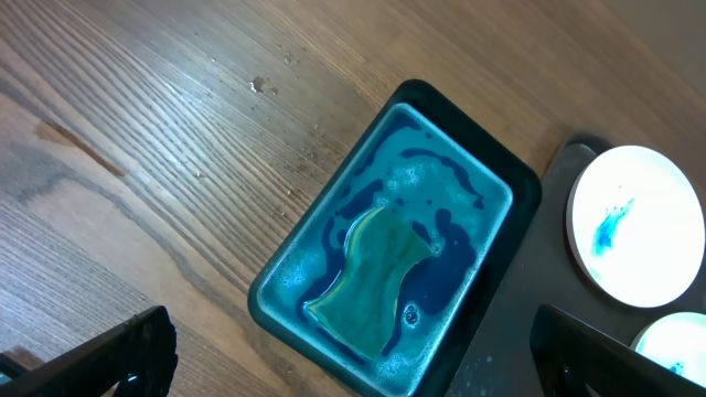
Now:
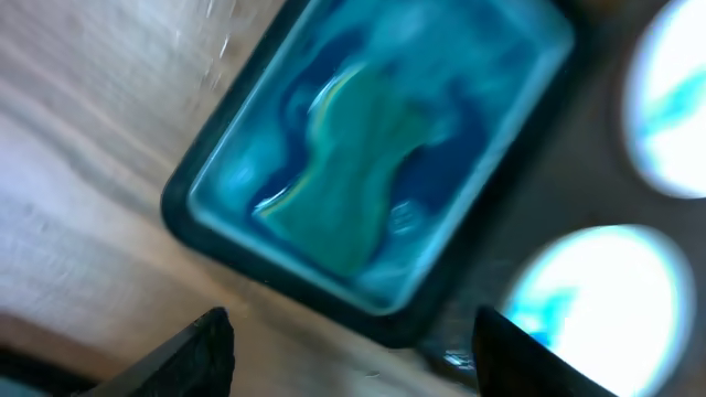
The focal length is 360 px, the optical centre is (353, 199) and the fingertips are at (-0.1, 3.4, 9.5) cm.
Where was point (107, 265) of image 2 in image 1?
[187, 345]
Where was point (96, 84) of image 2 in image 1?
[207, 210]
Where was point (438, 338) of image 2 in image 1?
out of view
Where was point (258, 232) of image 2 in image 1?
[305, 323]
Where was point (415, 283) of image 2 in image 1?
[423, 373]
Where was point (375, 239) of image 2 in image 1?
[391, 333]
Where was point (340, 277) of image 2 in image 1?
[365, 364]
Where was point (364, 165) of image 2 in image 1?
[384, 273]
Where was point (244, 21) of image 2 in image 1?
[306, 174]
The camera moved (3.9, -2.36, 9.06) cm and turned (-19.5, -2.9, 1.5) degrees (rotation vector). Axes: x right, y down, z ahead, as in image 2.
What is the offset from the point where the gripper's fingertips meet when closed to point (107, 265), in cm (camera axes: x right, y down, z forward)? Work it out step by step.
Same point in image 1: (187, 345)
Lens distortion: small
Without the rotation = (187, 345) rotated by (19.5, 2.9, -1.5) degrees = (222, 217)
Shift in x = 222 − 107 = 115 px
Pixels from centre = 222 − 353 = -131 px
Depth = (focal length × move right − pixels from centre × move ahead) ÷ shift = (360 × 3.9 − (-131) × 9.06) ÷ 115 = (1404 − (-1186.86)) ÷ 115 = 2590.86 ÷ 115 = 22.5 cm
Right of the camera ≈ -15.6 cm
Down from the camera ≈ 4.2 cm
From the fingertips = (right, down, depth) − fingertips = (-15.6, 4.2, 22.5) − (-0.1, 3.4, 9.5) = (-15.5, 0.8, 13.0) cm
Between the fingers? no
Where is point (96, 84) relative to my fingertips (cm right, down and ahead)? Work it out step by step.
Same point in image 1: (207, 210)
Lens distortion: small
Without the rotation = (207, 210) rotated by (19.5, 2.9, -1.5) degrees = (220, 89)
Shift in x = 220 − 96 = 124 px
Pixels from centre = 220 − 353 = -133 px
Depth = (focal length × move right − pixels from centre × move ahead) ÷ shift = (360 × 3.9 − (-133) × 9.06) ÷ 124 = (1404 − (-1204.98)) ÷ 124 = 2608.98 ÷ 124 = 21.0 cm
Right of the camera ≈ -15.2 cm
Down from the camera ≈ -6.8 cm
From the fingertips = (right, down, depth) − fingertips = (-15.2, -6.8, 21.0) − (-0.1, 3.4, 9.5) = (-15.1, -10.2, 11.5) cm
Between the fingers? no
